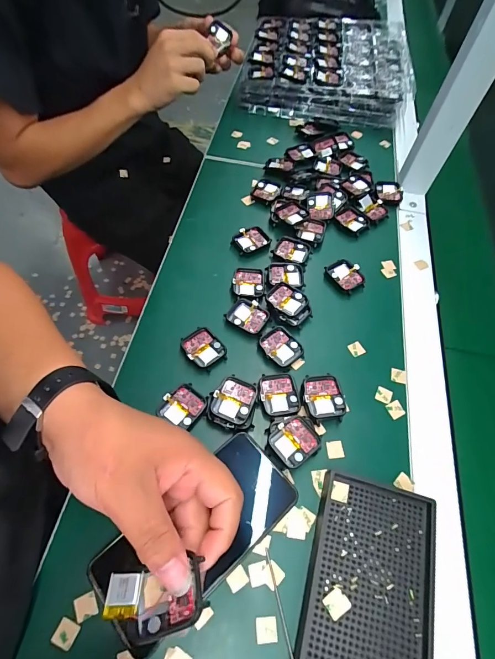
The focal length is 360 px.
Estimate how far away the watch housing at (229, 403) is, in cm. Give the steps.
Opposite edges: (236, 378), (225, 428)
Actual span: about 5.0 cm
Span in the image = sqrt((236 - 225)^2 + (428 - 378)^2) = 51 px
Depth = focal length * actual span / span in the image = 360 * 5.0 / 51 = 35.3 cm
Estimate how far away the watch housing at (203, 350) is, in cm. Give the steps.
Opposite edges: (192, 332), (214, 364)
Actual span: about 4.1 cm
Span in the image = sqrt((214 - 192)^2 + (364 - 332)^2) = 39 px
Depth = focal length * actual span / span in the image = 360 * 4.1 / 39 = 37.8 cm
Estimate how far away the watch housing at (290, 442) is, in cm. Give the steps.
Opposite edges: (275, 420), (306, 461)
Actual span: about 4.7 cm
Span in the image = sqrt((306 - 275)^2 + (461 - 420)^2) = 51 px
Depth = focal length * actual span / span in the image = 360 * 4.7 / 51 = 33.2 cm
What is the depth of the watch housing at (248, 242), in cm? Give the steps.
Opposite edges: (239, 252), (262, 230)
Actual span: about 4.2 cm
Span in the image = sqrt((262 - 239)^2 + (252 - 230)^2) = 32 px
Depth = focal length * actual span / span in the image = 360 * 4.2 / 32 = 47.2 cm
